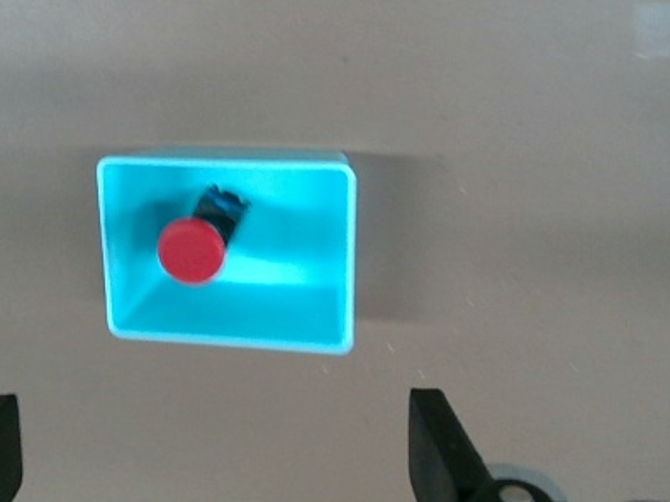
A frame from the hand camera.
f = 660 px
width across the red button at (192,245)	37 mm.
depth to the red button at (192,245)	360 mm.
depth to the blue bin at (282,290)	430 mm.
